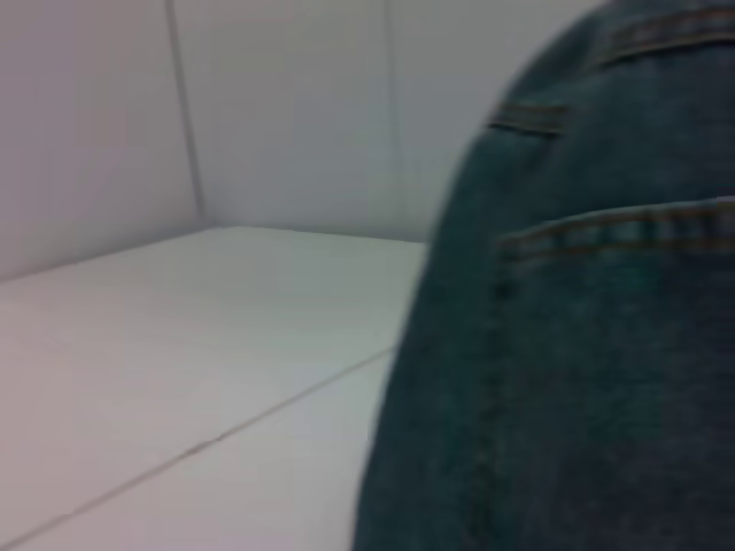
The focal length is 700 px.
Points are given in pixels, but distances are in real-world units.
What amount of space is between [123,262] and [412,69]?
1.461 feet

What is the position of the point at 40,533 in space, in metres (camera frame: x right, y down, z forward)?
(-0.154, 0.123, 0.340)

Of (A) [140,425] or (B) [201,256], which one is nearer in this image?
(A) [140,425]

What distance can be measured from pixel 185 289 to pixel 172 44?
435 mm

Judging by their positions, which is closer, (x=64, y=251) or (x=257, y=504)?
(x=257, y=504)

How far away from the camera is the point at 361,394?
45.2 centimetres

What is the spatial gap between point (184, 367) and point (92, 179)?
50.7 cm

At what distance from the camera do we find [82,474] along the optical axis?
0.39 m

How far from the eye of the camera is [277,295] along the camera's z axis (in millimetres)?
694

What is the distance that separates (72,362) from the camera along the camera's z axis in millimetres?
570

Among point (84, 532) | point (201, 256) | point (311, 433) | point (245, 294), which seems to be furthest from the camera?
point (201, 256)

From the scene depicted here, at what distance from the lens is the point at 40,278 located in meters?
0.88

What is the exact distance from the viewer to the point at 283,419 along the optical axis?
16.90 inches

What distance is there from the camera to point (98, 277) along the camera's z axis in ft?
2.81

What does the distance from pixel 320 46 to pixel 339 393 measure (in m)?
0.59

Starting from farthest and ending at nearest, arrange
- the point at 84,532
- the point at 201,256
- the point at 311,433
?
the point at 201,256
the point at 311,433
the point at 84,532

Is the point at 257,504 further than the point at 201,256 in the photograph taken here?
No

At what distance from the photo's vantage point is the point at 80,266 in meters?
0.92

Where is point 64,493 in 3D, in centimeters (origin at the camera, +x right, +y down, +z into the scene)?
(-15.6, 11.4, 37.4)

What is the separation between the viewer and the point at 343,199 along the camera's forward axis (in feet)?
3.15

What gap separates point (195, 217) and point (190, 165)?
80 millimetres

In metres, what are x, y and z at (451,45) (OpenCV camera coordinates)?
(0.104, -0.265, 0.799)

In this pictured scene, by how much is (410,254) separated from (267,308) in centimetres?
21.0
